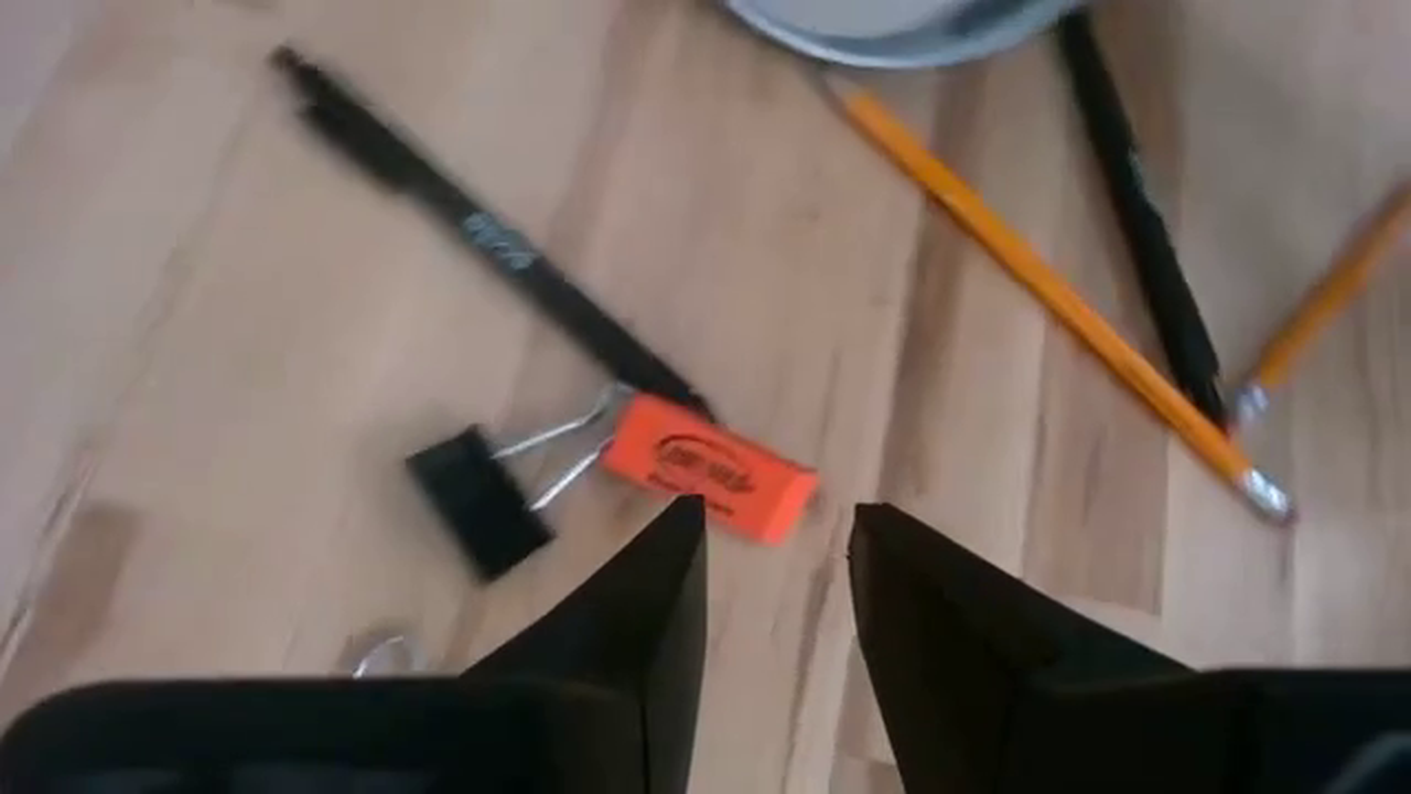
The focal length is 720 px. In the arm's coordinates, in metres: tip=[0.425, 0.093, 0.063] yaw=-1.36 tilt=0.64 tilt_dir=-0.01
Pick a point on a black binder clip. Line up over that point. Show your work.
Black binder clip: pixel (472, 492)
Where the gripper would land: (717, 546)
Offset right in the picture: about -0.057 m
Offset up in the picture: about 0.011 m
Picture right, in the arm's axes = (cos(yaw), sin(yaw)) = (cos(-1.36), sin(-1.36)) = (0.209, -0.978)
Picture up, in the arm's axes = (-sin(yaw), cos(yaw)) = (0.978, 0.209)
Move = offset right * picture right + offset up * picture up = -0.057 * (0.209, -0.978) + 0.011 * (0.978, 0.209) = (-0.001, 0.058) m
Goal = tip + move = (0.425, 0.093) + (-0.001, 0.058) = (0.424, 0.151) m
Distance to move = sqrt((-0.001)^2 + 0.058^2) = 0.058 m
Lined up already (within 0.02 m)? 0.058 >= 0.02, so no
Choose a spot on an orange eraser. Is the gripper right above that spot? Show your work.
Orange eraser: pixel (673, 453)
Where the gripper would land: (717, 546)
Offset right in the picture: about -0.012 m
Offset up in the picture: about 0.022 m
Picture right, in the arm's axes = (cos(yaw), sin(yaw)) = (cos(-1.36), sin(-1.36)) = (0.209, -0.978)
Picture up, in the arm's axes = (-sin(yaw), cos(yaw)) = (0.978, 0.209)
Move = offset right * picture right + offset up * picture up = -0.012 * (0.209, -0.978) + 0.022 * (0.978, 0.209) = (0.019, 0.016) m
Goal = tip + move = (0.425, 0.093) + (0.019, 0.016) = (0.444, 0.109) m
Distance to move = sqrt(0.019^2 + 0.016^2) = 0.025 m
Lined up (within 0.02 m)? 0.025 >= 0.02, so no
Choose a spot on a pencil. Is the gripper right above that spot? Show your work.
Pencil: pixel (869, 113)
Where the gripper would land: (717, 546)
Offset right in the picture: about 0.043 m
Offset up in the picture: about 0.124 m
Picture right, in the arm's axes = (cos(yaw), sin(yaw)) = (cos(-1.36), sin(-1.36)) = (0.209, -0.978)
Picture up, in the arm's axes = (-sin(yaw), cos(yaw)) = (0.978, 0.209)
Move = offset right * picture right + offset up * picture up = 0.043 * (0.209, -0.978) + 0.124 * (0.978, 0.209) = (0.130, -0.016) m
Goal = tip + move = (0.425, 0.093) + (0.130, -0.016) = (0.555, 0.077) m
Distance to move = sqrt(0.130^2 + (-0.016)^2) = 0.131 m
Lined up (within 0.02 m)? 0.131 >= 0.02, so no
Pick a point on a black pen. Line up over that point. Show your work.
Black pen: pixel (336, 113)
Where the gripper would land: (717, 546)
Offset right in the picture: about -0.098 m
Offset up in the picture: about 0.104 m
Picture right, in the arm's axes = (cos(yaw), sin(yaw)) = (cos(-1.36), sin(-1.36)) = (0.209, -0.978)
Picture up, in the arm's axes = (-sin(yaw), cos(yaw)) = (0.978, 0.209)
Move = offset right * picture right + offset up * picture up = -0.098 * (0.209, -0.978) + 0.104 * (0.978, 0.209) = (0.081, 0.118) m
Goal = tip + move = (0.425, 0.093) + (0.081, 0.118) = (0.506, 0.211) m
Distance to move = sqrt(0.081^2 + 0.118^2) = 0.143 m
Lined up already (within 0.02 m)? 0.143 >= 0.02, so no
